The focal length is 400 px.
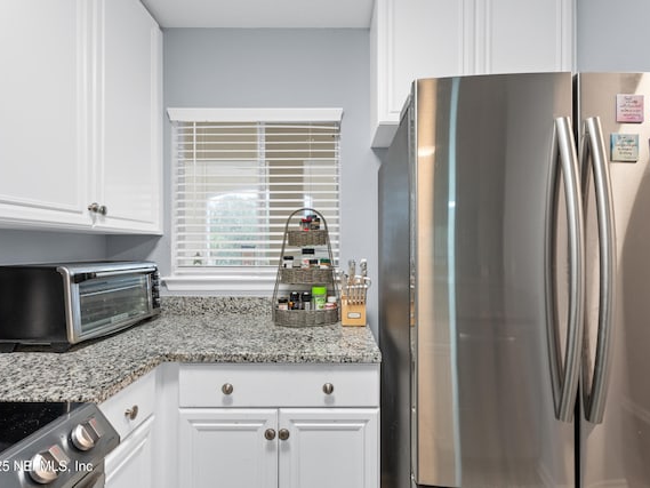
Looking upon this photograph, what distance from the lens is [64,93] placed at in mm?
1390

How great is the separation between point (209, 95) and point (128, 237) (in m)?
0.89

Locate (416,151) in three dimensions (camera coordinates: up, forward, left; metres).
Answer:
(0.26, 1.13, -0.26)

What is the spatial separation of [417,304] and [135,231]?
4.57 feet

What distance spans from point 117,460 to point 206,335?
23.7 inches

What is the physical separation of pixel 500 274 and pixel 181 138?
1.82 meters

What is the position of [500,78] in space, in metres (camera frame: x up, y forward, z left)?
(0.45, 1.06, -0.48)

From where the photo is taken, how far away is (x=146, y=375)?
1349 mm

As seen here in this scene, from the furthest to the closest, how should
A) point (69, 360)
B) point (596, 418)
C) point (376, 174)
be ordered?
point (376, 174)
point (69, 360)
point (596, 418)

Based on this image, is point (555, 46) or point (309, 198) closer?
point (555, 46)

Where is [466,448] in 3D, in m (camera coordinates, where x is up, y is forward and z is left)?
(-0.57, 1.10, -0.40)

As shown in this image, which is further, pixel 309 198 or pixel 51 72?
pixel 309 198

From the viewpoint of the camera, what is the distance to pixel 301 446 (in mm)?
1440

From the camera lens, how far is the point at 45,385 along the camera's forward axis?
1062mm

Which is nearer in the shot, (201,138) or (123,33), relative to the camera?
(123,33)

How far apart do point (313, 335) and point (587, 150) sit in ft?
3.79

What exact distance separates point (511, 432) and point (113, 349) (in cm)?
133

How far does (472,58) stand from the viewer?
167 cm

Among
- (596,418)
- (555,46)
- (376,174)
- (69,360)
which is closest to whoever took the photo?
(596,418)

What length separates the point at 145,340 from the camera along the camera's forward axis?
1597 millimetres

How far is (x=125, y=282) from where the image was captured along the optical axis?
171cm

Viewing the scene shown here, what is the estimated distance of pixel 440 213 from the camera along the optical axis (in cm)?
111

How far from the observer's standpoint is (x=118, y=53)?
170 cm
